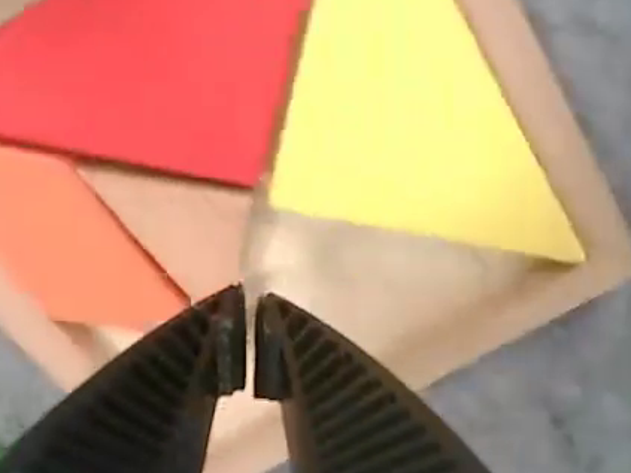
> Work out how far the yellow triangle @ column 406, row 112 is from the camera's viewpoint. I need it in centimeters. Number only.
13.7
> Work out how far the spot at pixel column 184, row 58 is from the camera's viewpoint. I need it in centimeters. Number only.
12.8
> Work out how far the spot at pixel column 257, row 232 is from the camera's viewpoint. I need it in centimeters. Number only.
14.9
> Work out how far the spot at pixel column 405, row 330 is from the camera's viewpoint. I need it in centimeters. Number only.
16.6
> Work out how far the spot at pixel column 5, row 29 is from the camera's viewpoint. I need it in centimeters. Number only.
12.2
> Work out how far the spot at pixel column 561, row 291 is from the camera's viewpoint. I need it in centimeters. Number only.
16.1
